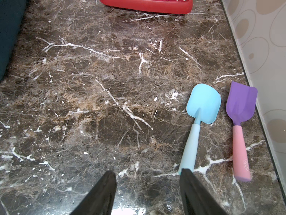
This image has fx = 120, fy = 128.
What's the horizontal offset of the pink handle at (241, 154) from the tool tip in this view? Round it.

right: 18 centimeters

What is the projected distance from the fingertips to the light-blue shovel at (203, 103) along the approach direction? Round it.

19 centimeters

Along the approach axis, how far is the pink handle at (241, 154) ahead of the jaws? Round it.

11 centimeters

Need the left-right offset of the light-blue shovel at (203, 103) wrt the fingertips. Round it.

right: 12 centimeters

